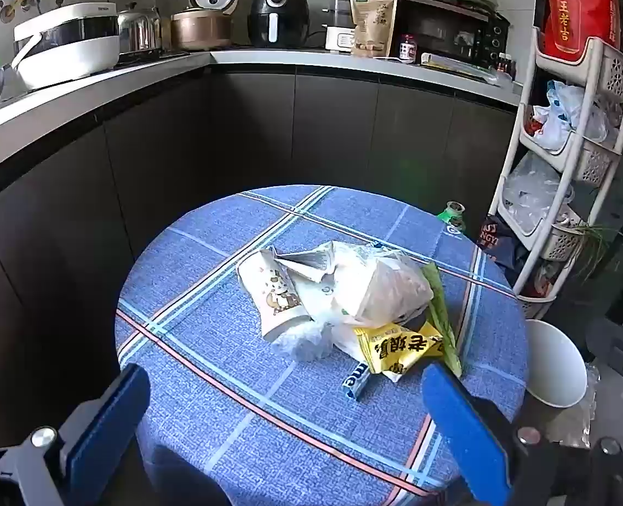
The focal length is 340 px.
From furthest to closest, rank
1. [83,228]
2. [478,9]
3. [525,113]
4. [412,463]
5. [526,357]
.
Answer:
[478,9] → [525,113] → [83,228] → [526,357] → [412,463]

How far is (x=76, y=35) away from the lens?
0.545 metres

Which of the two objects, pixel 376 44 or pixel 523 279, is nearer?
pixel 523 279

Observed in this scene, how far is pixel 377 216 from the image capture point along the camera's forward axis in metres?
0.601

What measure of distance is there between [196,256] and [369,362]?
29.2 cm

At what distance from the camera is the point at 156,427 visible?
0.854 feet

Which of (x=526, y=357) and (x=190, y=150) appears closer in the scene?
(x=526, y=357)

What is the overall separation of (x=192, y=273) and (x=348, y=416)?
0.276 m

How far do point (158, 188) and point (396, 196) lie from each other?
942 millimetres

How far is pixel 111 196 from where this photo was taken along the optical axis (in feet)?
2.005

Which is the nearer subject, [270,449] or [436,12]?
[270,449]

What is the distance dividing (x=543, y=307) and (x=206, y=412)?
4.033 ft

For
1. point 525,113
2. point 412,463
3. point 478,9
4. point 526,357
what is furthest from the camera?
point 478,9

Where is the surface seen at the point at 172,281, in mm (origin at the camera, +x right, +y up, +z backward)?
(-184, -37, -420)

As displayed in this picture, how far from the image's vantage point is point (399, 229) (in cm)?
57.2

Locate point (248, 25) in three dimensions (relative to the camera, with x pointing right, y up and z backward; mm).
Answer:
(-244, 961, -1163)

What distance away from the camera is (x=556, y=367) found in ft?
1.706

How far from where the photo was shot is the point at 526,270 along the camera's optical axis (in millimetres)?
941

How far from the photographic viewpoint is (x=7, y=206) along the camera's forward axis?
0.321 metres

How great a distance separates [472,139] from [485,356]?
1.118m

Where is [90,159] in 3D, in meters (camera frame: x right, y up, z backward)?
(-0.411, 0.183, -0.519)

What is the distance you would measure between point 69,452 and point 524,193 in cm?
128.9

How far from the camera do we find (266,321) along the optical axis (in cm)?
32.6
